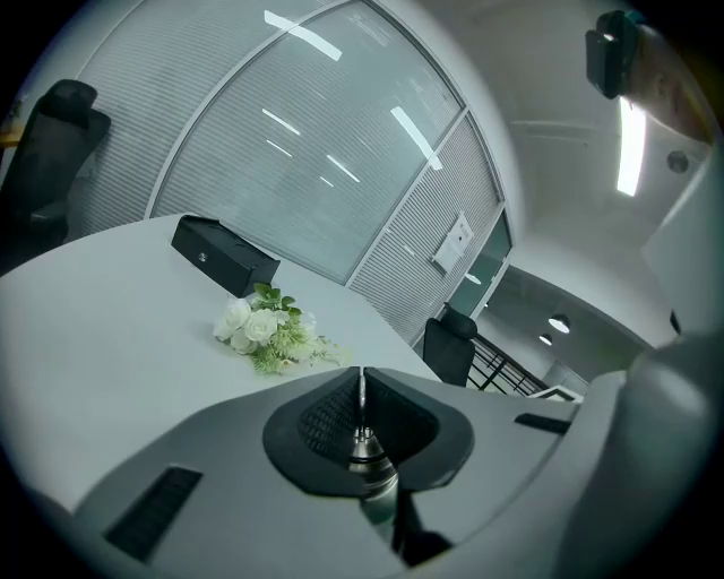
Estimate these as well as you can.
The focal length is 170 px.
what's the real distance the spot at pixel 413,253 to the spot at pixel 256,150
I need it in millimetres. 1094 millimeters
Which object has the greater depth, the spot at pixel 241,303 or the spot at pixel 376,277? the spot at pixel 376,277
How far does the camera sit from the spot at pixel 358,245? I need it in millimetres. 964 millimeters
